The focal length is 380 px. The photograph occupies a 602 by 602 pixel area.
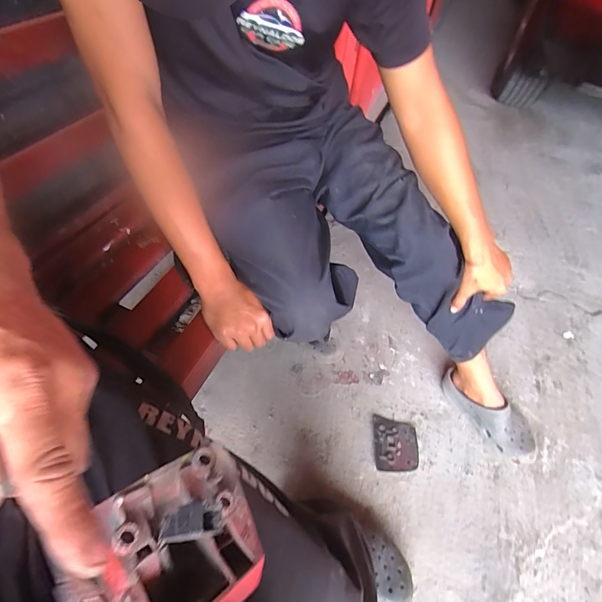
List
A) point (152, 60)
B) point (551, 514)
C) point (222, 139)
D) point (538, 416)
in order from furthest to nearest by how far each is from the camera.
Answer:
point (538, 416), point (551, 514), point (222, 139), point (152, 60)

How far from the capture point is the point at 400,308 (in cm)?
119.1

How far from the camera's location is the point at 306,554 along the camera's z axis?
0.338 metres

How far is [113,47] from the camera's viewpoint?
0.422m

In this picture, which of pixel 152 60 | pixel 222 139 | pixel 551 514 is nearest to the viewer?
pixel 152 60

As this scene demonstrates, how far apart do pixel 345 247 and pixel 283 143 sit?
0.678 metres

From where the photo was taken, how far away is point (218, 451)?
0.295 meters

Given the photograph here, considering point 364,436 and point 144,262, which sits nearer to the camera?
point 144,262

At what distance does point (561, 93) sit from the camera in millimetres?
2012

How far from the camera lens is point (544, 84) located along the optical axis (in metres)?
2.052

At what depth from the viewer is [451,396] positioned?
3.257 feet

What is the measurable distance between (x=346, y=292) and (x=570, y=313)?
0.976 m

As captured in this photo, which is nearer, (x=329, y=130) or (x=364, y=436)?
(x=329, y=130)

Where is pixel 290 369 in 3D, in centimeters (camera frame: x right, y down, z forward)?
(-2.8, 18.1, 101.4)

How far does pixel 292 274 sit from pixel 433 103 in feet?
1.011

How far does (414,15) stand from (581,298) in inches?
44.97

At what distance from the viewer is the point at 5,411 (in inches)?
6.67

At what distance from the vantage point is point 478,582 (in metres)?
0.762

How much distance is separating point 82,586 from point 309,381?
85.6 centimetres

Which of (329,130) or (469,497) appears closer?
(329,130)

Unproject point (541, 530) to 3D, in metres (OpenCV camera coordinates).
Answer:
(0.522, 0.500, 0.832)

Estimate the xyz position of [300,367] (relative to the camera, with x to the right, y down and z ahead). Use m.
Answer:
(-0.002, 0.178, 1.017)

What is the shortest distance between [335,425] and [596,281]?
106.8 cm
